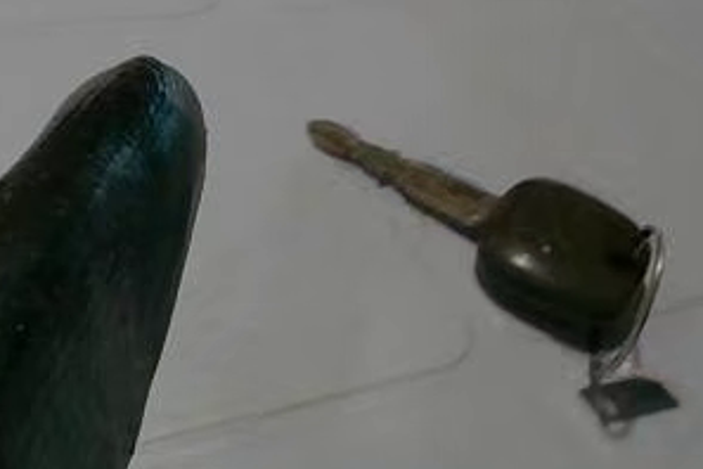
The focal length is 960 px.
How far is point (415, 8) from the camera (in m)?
0.252
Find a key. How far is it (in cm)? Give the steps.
Pixel: (564, 261)
Edges: (314, 121), (642, 306)
Apparent span = √((642 − 314)² + (306 − 121)²) = 377 px
Physical span ≈ 7.6 cm
Distance = focal length × physical span ÷ apparent span = 960 × 7.6 ÷ 377 = 19.4 cm
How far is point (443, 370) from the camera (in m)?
0.166
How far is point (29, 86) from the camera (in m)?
0.190
